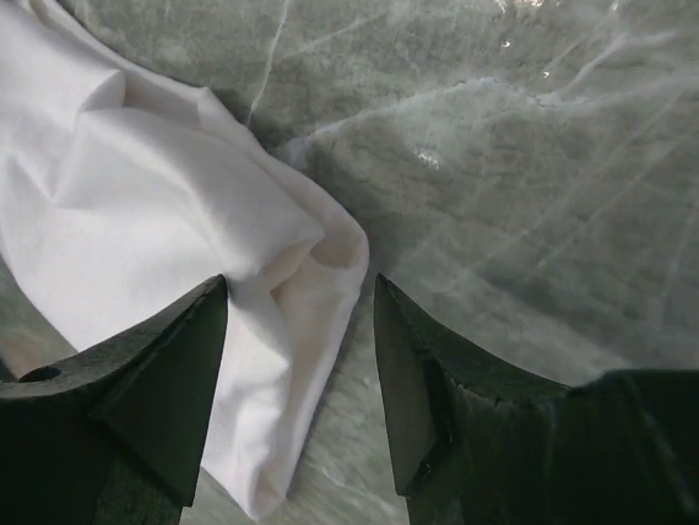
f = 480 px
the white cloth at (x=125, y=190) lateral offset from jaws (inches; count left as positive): 2.9
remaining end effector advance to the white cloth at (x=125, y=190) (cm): 5.7
